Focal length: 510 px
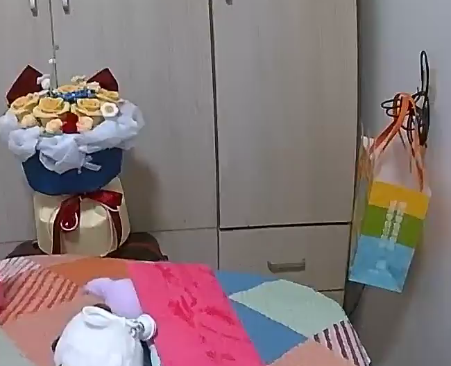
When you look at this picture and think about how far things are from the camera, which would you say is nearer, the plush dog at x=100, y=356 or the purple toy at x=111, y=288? plush dog
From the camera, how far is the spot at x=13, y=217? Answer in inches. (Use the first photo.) 46.8
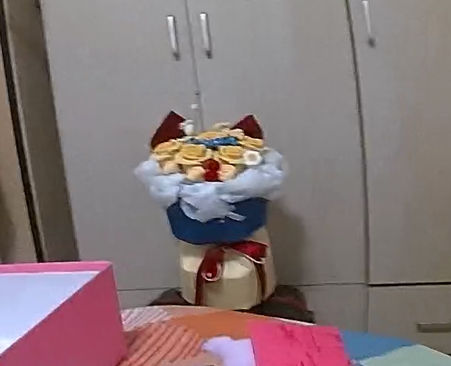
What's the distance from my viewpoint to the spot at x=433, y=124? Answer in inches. 43.5
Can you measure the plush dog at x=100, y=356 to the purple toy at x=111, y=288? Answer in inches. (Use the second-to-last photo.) 4.9
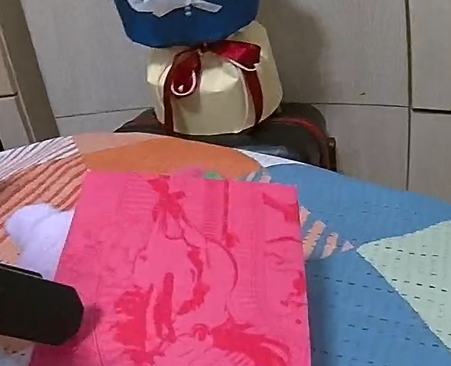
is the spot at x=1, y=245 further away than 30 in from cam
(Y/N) N.
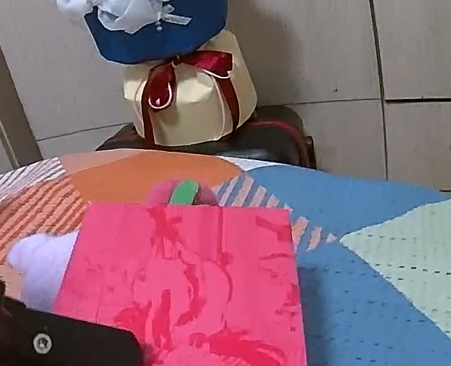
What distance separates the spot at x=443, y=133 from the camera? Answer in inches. 36.1
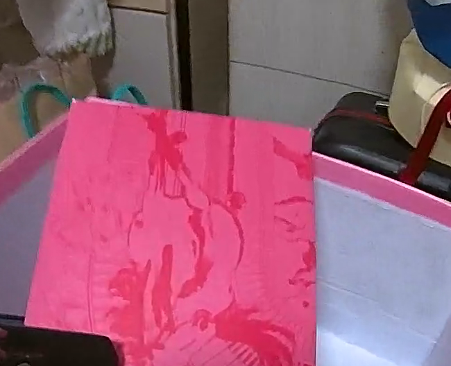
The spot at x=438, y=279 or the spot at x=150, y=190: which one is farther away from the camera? spot at x=438, y=279
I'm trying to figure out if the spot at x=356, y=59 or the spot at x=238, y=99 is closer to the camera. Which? spot at x=356, y=59
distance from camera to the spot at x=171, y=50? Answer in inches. 44.0
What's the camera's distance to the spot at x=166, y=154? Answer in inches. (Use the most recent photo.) 6.7
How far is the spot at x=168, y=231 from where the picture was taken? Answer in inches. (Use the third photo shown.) 6.7
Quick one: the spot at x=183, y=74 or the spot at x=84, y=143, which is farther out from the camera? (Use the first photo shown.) spot at x=183, y=74
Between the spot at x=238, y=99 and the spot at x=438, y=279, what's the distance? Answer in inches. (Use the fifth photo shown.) 31.4
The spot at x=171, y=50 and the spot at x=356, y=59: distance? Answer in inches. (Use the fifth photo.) 17.3
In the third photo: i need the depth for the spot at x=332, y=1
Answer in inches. 32.7
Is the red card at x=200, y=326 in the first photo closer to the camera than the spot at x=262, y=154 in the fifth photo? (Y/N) N.
